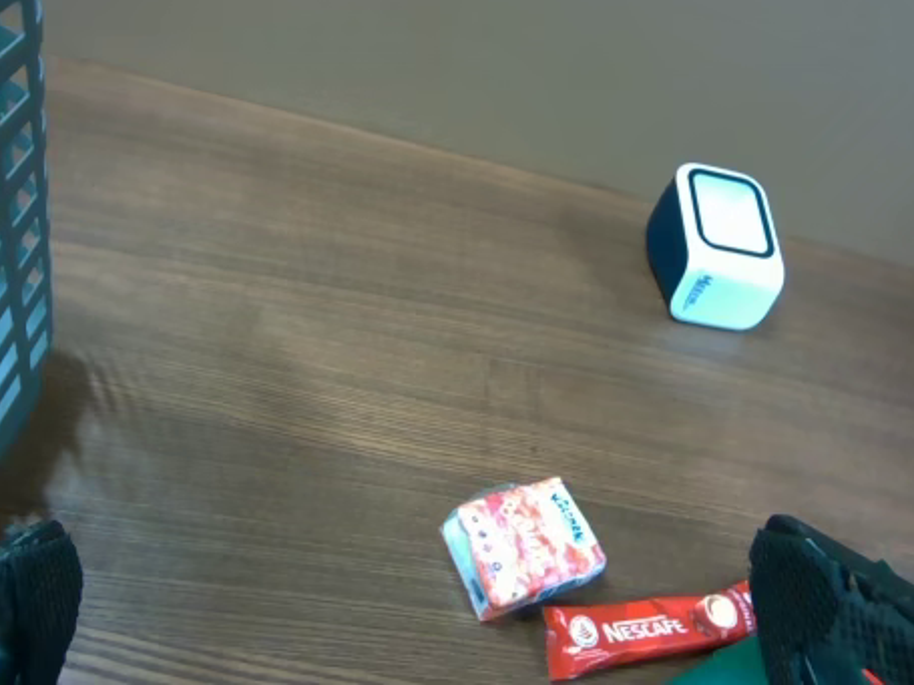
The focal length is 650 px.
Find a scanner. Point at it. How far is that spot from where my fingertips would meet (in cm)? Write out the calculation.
Where the fingertips would meet: at (411, 555), depth ~ 9.5 cm
Scanner: at (718, 250), depth ~ 52.1 cm
Ahead = object depth - fingertip depth = 52.1 - 9.5 = 42.6 cm
Right of the fingertips ~ 24.2 cm
Down from the fingertips ~ -9.3 cm
Straight-line distance = sqrt(ahead**2 + right**2 + down**2) = sqrt(42.6**2 + 24.2**2 + (-9.3)**2) = 49.9 cm
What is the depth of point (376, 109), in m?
0.641
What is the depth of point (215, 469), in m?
0.354
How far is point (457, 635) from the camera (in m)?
0.320
